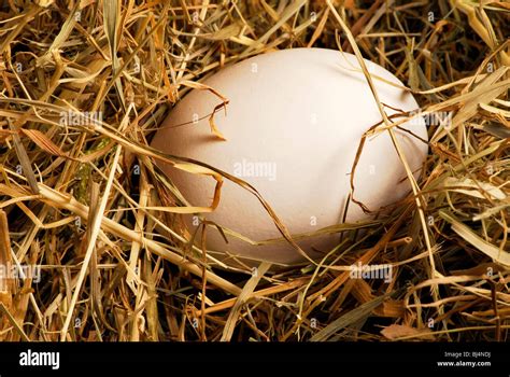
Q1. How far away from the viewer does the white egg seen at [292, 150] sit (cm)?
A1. It's roughly 25.0 centimeters from the lens.

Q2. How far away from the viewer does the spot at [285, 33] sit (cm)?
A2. It's roughly 28.5 centimeters from the lens.

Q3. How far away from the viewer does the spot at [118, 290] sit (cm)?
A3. It's roughly 25.9 centimeters from the lens.

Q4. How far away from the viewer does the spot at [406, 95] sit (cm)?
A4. It's roughly 26.4 centimeters from the lens.

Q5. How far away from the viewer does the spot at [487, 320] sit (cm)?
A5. It's roughly 24.3 centimeters from the lens.

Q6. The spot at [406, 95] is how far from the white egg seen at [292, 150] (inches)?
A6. It's about 1.2 inches.

